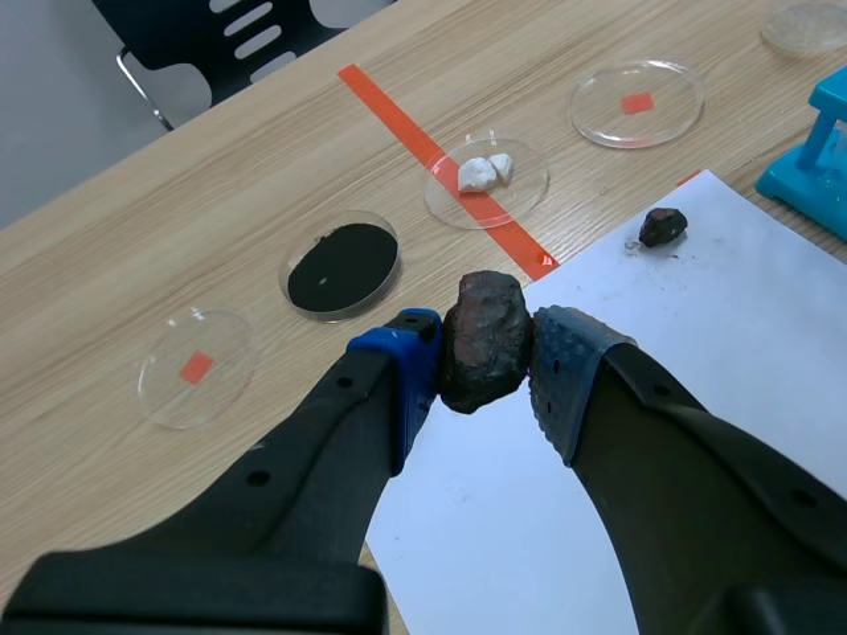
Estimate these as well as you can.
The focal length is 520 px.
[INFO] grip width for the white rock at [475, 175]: 2.7 centimetres
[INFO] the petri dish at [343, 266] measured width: 8.8 centimetres
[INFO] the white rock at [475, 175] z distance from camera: 36.8 centimetres
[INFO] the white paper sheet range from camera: 25.8 centimetres
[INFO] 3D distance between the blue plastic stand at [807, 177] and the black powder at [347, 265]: 28.9 centimetres
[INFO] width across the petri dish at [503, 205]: 9.1 centimetres
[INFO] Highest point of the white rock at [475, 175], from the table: 1.5 centimetres
